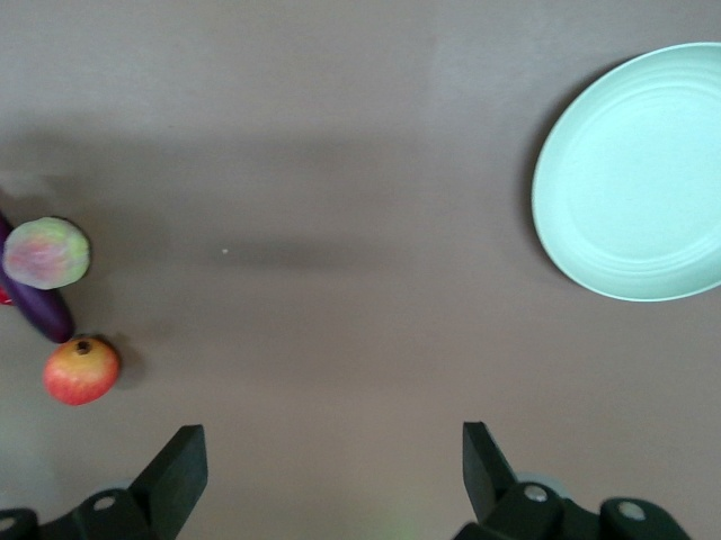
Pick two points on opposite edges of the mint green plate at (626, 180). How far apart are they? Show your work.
True size ≈ 21.6 cm
Edges: (626, 62), (626, 299)
Apparent size = 299 - 62 = 237 px
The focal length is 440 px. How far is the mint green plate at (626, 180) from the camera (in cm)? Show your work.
Depth = focal length * true size / apparent size = 440 * 21.6 / 237 = 40.1 cm
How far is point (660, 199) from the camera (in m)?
0.40
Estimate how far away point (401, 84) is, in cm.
40.4
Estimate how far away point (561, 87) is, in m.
0.39
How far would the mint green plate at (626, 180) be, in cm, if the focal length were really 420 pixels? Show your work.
Depth = focal length * true size / apparent size = 420 * 21.6 / 237 = 38.3 cm
